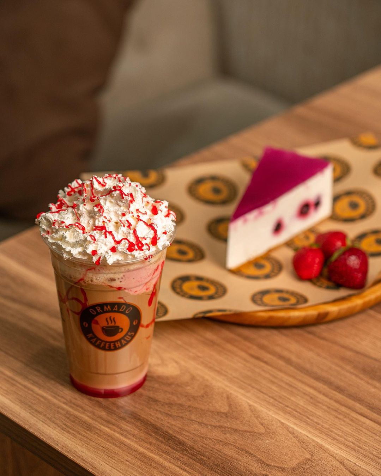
Question: Between the iced coffee drink located at (107, 279) and the cup rim located at (114, 263), who has larger size in reality?
Answer: The iced coffee drink

Question: how long the whipped cream swirl located at (106, 220) is? No need to be exact. Write numbers in words.
Answer: Ten centimetres

Question: whats closer to the camera the strawberry located at (349, 268) or the cup rim located at (114, 263)
Answer: The cup rim

Question: Can you tell how far the whipped cream swirl located at (106, 220) is from the camera? No need to be exact. Write numbers in words.
Answer: Sixty-seven centimetres

Question: Looking at the picture, what's the actual width of the strawberry located at (349, 268)? No need to be exact. Write numbers in words.
Answer: Four centimetres

